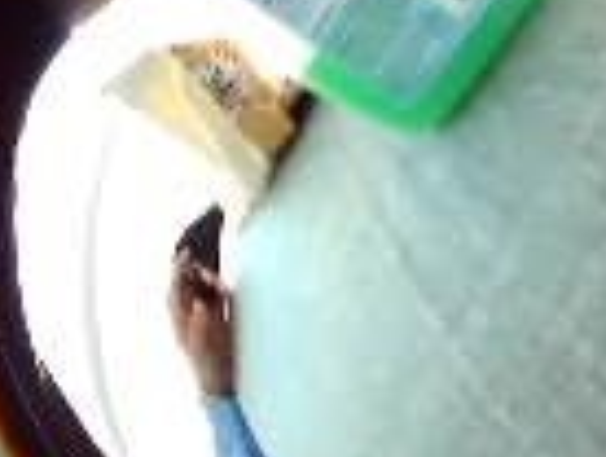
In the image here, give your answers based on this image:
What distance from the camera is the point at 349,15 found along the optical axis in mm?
82

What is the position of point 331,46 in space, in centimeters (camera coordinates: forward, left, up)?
(8.9, -0.4, 5.0)

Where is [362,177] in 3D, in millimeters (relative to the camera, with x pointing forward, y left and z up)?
(164, -28, 24)

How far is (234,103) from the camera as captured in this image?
0.26 meters

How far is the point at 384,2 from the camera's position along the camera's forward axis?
0.08 metres

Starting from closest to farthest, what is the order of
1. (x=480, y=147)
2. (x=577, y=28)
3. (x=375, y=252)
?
(x=577, y=28), (x=480, y=147), (x=375, y=252)

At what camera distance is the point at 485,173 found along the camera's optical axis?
8.5 cm

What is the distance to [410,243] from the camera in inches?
4.58

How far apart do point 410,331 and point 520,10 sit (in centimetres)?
11.4

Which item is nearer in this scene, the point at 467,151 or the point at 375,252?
the point at 467,151

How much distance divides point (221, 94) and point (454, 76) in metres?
0.20

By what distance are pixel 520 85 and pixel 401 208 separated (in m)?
0.07

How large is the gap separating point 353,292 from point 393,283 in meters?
0.03

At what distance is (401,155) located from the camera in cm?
13.3

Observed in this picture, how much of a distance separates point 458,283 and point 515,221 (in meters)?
0.03

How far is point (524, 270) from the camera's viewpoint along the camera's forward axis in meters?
0.07

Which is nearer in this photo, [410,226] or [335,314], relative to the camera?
[410,226]

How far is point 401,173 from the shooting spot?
13.0cm

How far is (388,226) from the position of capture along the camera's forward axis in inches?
5.23

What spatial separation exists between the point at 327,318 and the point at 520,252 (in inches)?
4.70

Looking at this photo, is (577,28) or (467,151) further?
(467,151)

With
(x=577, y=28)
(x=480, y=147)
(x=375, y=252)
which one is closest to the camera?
(x=577, y=28)

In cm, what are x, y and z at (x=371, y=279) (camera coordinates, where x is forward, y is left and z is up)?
(14.0, -2.6, -2.1)
